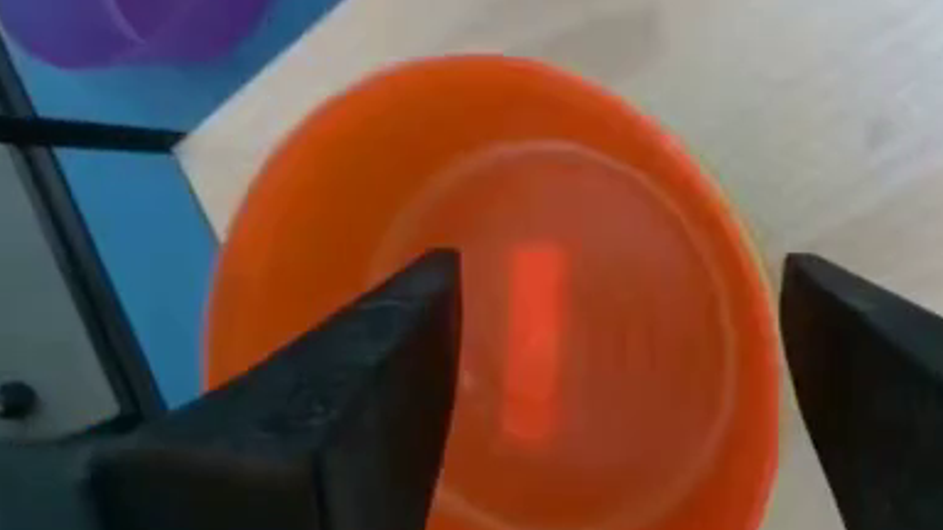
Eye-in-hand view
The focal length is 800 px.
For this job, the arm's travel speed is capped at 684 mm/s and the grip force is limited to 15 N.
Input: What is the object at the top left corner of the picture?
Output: It is a purple rounded container, like a cup or bowl, only partly in view.
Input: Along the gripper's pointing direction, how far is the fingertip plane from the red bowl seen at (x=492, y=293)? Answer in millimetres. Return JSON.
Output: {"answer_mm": 70}
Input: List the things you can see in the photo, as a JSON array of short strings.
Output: ["orange bowl", "purple rounded container", "pale wood-like surface", "blue surface", "dark gripper jaws", "grey panel with dark edges"]
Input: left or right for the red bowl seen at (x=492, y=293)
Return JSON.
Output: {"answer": "left"}
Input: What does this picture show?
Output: A gripper with two dark jaws is held over an orange bowl on a pale, wood-like surface, with part of a purple container and a blue area to the left.
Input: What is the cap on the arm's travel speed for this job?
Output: The arm's travel speed is capped at 684 mm/s.
